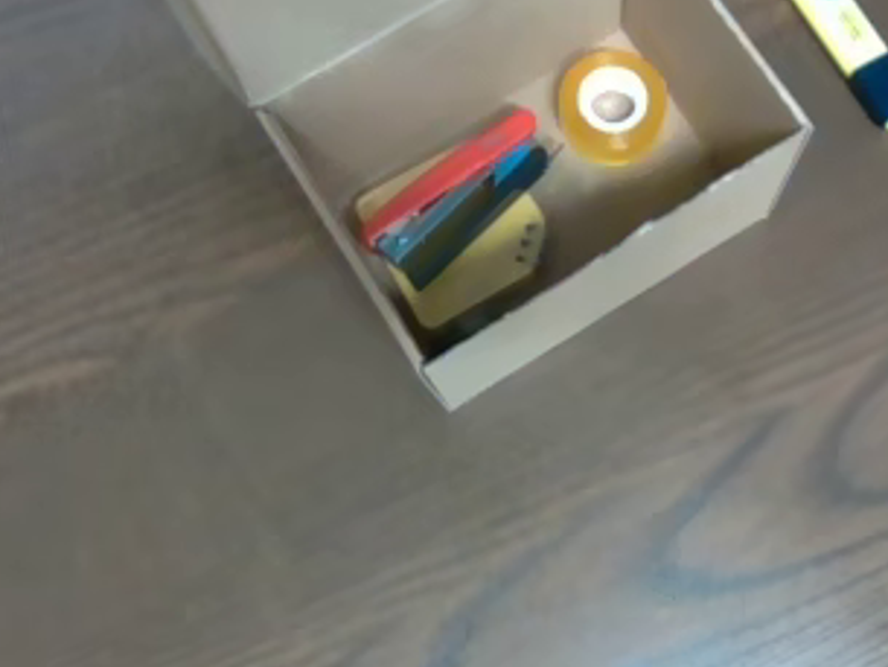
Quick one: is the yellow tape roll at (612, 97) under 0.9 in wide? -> no
